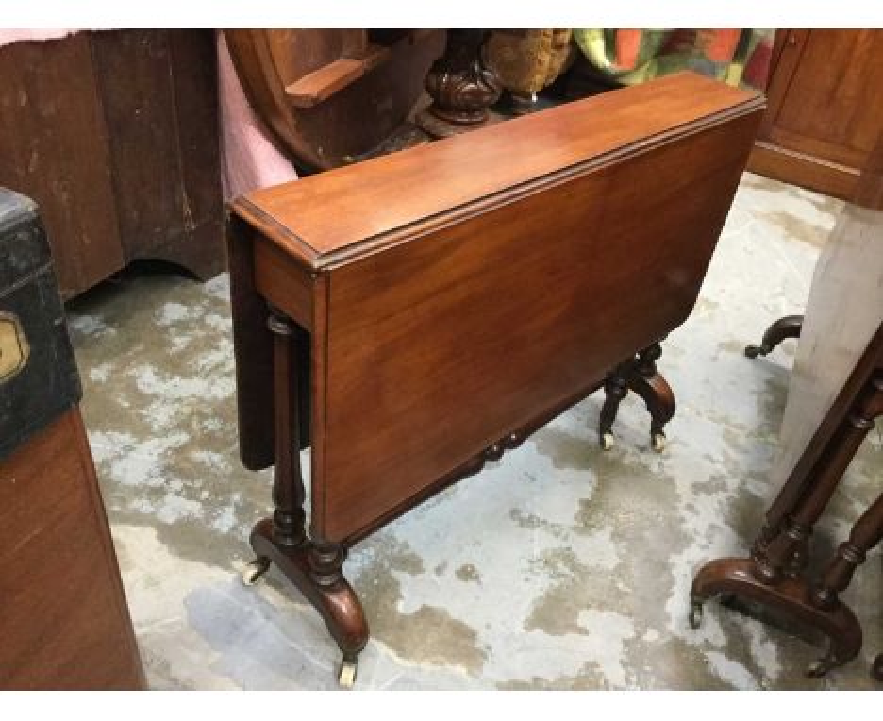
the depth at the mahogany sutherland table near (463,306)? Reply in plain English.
I'd say 5.8 feet.
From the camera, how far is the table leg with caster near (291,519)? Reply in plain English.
Estimated at 6.6 feet.
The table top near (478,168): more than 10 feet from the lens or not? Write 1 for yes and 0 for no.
0
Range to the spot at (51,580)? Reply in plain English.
Its depth is about 4.7 feet.
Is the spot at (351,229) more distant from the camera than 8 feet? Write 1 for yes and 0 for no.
0
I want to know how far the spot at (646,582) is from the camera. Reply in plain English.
That's 7.2 feet.
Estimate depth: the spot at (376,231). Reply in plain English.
I'd say 5.3 feet.
